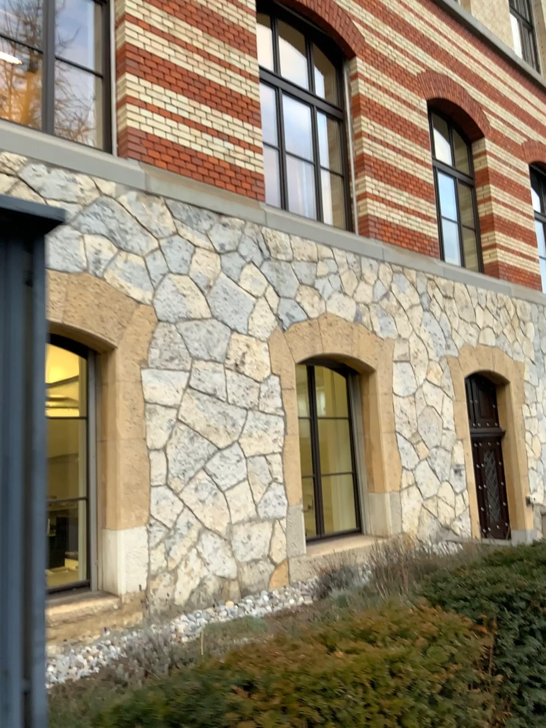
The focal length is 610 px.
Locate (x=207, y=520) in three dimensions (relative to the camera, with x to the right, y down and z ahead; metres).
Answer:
(-0.53, 1.34, 4.96)

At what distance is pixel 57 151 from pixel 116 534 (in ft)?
9.68

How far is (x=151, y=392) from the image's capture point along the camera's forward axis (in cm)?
479

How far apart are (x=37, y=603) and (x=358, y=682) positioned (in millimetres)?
835

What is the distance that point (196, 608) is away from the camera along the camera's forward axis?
4.60m

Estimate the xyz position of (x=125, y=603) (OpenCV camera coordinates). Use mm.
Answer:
(-1075, 1808, 4438)

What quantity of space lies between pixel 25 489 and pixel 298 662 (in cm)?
84

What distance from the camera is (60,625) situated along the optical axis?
4.19m

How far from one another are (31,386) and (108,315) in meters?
3.42

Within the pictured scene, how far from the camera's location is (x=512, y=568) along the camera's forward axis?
2.42 metres

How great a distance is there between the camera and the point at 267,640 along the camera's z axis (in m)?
1.79

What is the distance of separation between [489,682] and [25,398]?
1718mm

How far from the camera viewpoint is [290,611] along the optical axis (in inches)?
112

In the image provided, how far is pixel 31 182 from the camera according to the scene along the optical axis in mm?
4355

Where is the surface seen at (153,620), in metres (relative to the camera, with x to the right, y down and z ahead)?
(-0.87, 1.95, 4.48)

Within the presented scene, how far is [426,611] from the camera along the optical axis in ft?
6.76

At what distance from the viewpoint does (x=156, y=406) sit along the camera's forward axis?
15.8 feet
